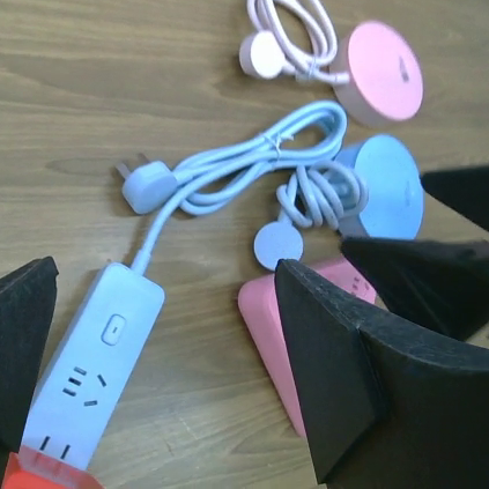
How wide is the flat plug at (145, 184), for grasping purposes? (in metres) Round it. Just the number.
0.04
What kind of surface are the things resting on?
They are resting on a brown surface with a wood grain.
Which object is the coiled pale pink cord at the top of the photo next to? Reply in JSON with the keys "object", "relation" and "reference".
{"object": "coiled pale pink cord", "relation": "next to", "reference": "round pink object"}
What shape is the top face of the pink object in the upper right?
Its top face is round.
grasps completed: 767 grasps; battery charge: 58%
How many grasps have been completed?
767 grasps have been completed.
